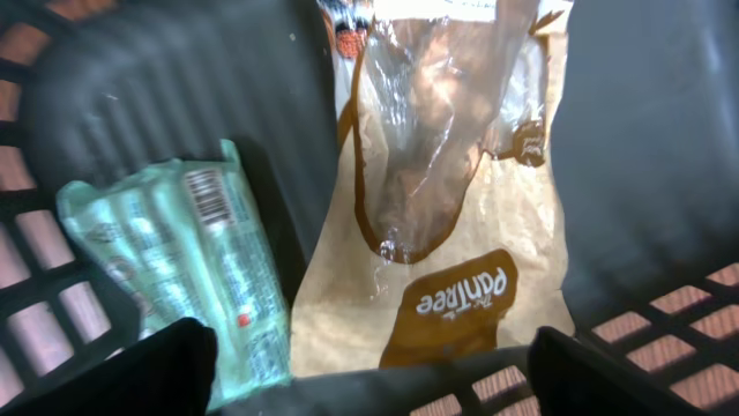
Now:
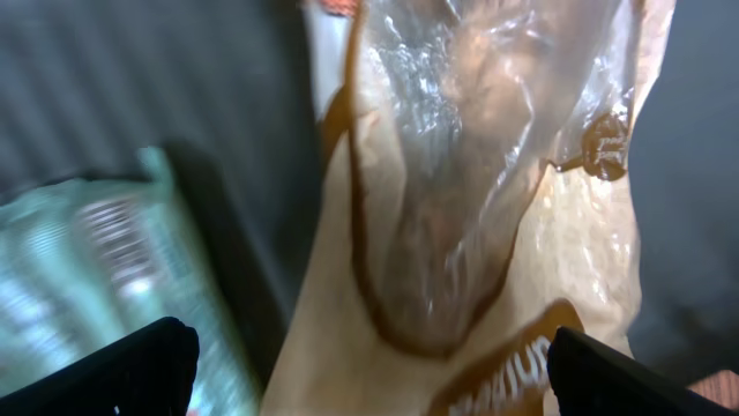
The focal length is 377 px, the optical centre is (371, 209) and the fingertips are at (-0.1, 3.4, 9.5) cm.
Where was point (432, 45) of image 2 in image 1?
[400, 75]
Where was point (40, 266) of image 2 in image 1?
[157, 210]
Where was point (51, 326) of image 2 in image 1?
[161, 250]
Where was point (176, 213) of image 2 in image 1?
[240, 180]
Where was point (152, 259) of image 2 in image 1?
[226, 208]
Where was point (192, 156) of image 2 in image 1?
[250, 145]
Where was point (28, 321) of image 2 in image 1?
[148, 245]
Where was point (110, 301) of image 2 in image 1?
[198, 234]
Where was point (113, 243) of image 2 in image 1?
[203, 197]
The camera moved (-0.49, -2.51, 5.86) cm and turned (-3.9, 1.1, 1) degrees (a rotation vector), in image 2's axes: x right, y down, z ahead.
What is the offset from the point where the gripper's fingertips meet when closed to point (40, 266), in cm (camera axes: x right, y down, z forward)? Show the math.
Same point in image 1: (157, 210)
Lens distortion: small
With the camera's turn undone = (157, 210) rotated by (3.9, -1.1, -1) degrees = (147, 188)
Disparity in x = 147 - 40 = 107 px
Pixels from centre = 147 - 371 = -224 px
Depth = (focal length × move right - pixels from centre × move ahead) / disparity = (377 × (-0.49) - (-224) × 5.86) / 107 = (-184.73 - (-1312.64)) / 107 = 1127.91 / 107 = 10.5 cm
Right of the camera ≈ -9.4 cm
Down from the camera ≈ 1.6 cm
From the fingertips = (right, down, depth) - fingertips = (-9.4, 1.6, 10.5) - (-0.1, 3.4, 9.5) = (-9.3, -1.8, 1.0) cm
Would closing now pinch that exact spot? no
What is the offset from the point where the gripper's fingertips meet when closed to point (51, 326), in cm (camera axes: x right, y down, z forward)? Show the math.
Same point in image 1: (161, 250)
Lens distortion: small
With the camera's turn undone = (161, 250) rotated by (3.9, -1.1, -1) degrees = (153, 228)
Disparity in x = 153 - 51 = 102 px
Pixels from centre = 153 - 371 = -218 px
Depth = (focal length × move right - pixels from centre × move ahead) / disparity = (377 × (-0.49) - (-218) × 5.86) / 102 = (-184.73 - (-1277.48)) / 102 = 1092.75 / 102 = 10.7 cm
Right of the camera = (x - centre x) × depth / focal length = (51 - 371) × 10.7 / 377 = -9.1 cm
Down from the camera = (y - centre y) × depth / focal length = (326 - 209) × 10.7 / 377 = 3.3 cm
From the fingertips = (right, down, depth) - fingertips = (-9.1, 3.3, 10.7) - (-0.1, 3.4, 9.5) = (-9.0, -0.1, 1.2) cm
Would closing now pinch that exact spot? no
